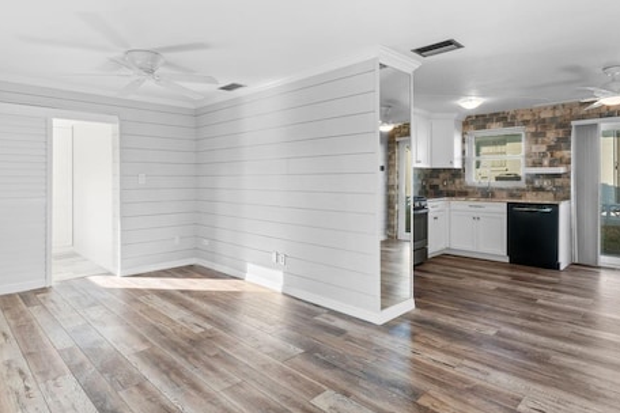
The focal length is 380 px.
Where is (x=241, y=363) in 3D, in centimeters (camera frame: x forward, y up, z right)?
(287, -114, -51)

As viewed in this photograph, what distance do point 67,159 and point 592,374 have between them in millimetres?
7743

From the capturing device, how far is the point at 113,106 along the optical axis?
16.5 feet

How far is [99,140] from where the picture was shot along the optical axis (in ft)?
18.3

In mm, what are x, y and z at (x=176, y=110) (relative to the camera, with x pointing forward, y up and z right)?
(5667, 1468, -2041)

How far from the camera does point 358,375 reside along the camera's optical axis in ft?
8.87

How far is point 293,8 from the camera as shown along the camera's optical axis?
2599 mm

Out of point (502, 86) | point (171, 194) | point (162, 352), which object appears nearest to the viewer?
point (162, 352)

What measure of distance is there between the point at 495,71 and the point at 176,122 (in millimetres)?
4357

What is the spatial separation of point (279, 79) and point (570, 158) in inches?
189

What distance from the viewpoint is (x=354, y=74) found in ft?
11.8

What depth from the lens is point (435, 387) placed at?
257cm

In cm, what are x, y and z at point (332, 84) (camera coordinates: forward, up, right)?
(382, 125, 22)

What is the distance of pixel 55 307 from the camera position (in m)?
4.00

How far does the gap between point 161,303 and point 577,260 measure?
240 inches

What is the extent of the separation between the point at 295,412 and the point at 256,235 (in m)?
2.79

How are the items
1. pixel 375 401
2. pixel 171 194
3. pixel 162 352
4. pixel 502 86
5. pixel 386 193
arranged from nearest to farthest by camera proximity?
pixel 375 401 < pixel 162 352 < pixel 386 193 < pixel 502 86 < pixel 171 194

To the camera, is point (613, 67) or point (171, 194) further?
point (171, 194)

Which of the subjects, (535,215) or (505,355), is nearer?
(505,355)

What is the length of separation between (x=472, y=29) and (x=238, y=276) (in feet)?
12.9

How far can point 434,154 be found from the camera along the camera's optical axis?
666 cm

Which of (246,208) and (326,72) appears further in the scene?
(246,208)

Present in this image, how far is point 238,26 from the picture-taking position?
114 inches
